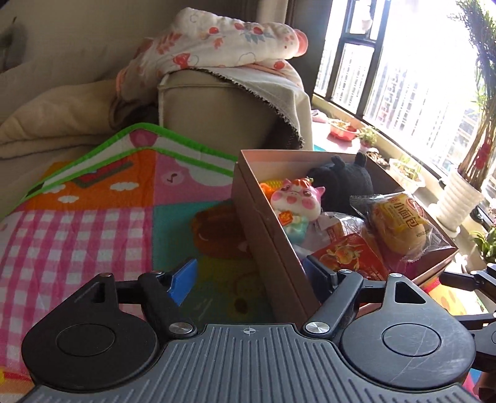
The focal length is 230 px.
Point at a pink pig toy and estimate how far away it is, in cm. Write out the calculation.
Pixel: (295, 203)
Opposite edges: (273, 193), (315, 220)
Size in pixels = √((315 − 273)² + (220 − 193)²) = 50 px
Actual size ≈ 4.7 cm
Distance = focal length × actual size / size in pixels = 230 × 4.7 / 50 = 21.6 cm
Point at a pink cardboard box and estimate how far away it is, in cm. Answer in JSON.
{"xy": [291, 297], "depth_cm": 14.3}
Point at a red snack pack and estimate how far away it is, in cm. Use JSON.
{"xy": [350, 252], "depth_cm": 18.4}
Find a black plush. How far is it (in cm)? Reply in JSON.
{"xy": [343, 179], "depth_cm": 25.0}
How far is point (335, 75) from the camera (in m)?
2.641
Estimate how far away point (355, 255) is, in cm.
18.0
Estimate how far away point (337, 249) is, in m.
0.190
